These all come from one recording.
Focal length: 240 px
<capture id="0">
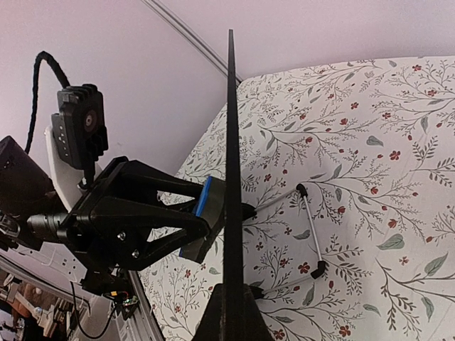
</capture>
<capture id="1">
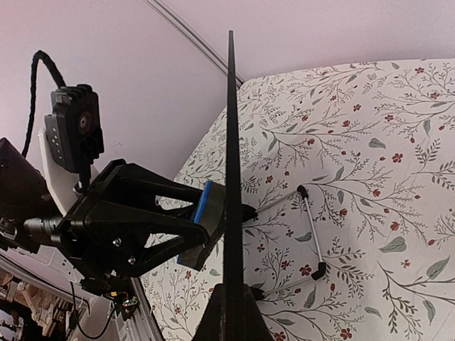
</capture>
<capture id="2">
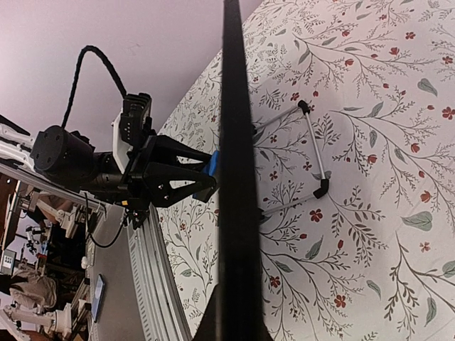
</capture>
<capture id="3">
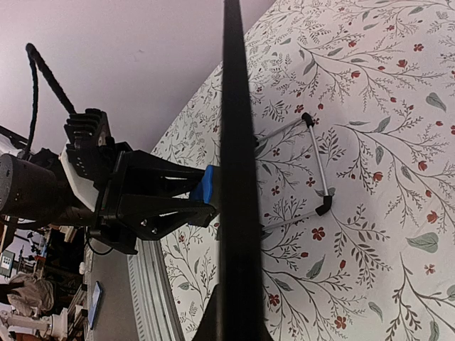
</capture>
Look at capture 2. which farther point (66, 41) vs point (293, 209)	point (66, 41)
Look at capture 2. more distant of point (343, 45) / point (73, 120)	point (73, 120)
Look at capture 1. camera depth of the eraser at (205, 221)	0.147m
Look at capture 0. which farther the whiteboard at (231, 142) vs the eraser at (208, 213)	the eraser
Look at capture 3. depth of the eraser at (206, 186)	0.206m
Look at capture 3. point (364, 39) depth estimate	0.310m
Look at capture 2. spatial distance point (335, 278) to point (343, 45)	0.341m
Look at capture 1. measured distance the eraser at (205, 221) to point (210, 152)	0.552m
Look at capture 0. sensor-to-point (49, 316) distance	0.976m
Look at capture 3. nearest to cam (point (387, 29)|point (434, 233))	point (434, 233)
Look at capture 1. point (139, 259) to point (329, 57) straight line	0.578m
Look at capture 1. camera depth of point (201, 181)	0.631m
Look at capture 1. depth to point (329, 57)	0.512m
